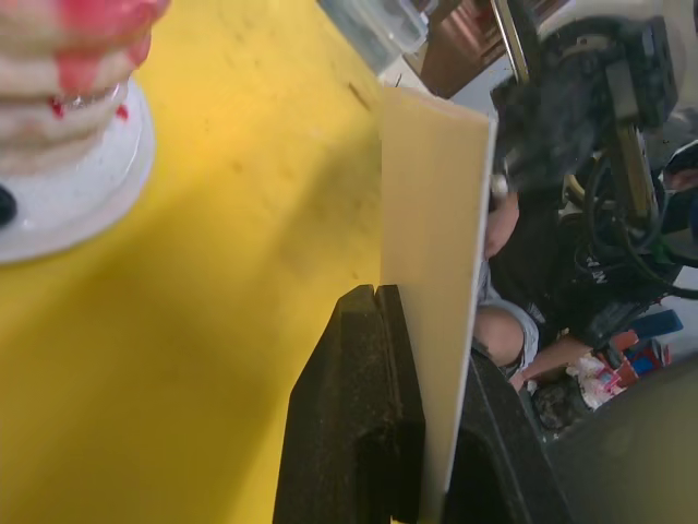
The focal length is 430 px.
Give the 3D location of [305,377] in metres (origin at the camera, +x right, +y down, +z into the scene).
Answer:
(-0.006, 0.018, 0.065)

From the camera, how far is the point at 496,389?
6.3 cm

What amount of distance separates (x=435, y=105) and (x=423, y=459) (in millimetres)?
50

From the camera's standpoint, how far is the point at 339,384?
0.060 m

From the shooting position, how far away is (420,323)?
62 millimetres

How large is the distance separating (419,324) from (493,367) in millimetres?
14

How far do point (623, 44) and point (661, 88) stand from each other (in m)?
0.022

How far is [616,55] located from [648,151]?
0.040 metres

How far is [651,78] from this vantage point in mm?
155

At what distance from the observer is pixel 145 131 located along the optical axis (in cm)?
14.4

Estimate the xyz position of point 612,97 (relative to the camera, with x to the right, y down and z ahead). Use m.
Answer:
(0.100, -0.060, 0.160)

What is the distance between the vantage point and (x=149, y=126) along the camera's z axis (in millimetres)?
146

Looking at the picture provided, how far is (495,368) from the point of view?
0.216 feet

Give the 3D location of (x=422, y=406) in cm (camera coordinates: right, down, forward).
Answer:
(1.1, 2.1, 6.0)

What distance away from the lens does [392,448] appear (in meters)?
0.056

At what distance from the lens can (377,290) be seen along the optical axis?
0.080 m
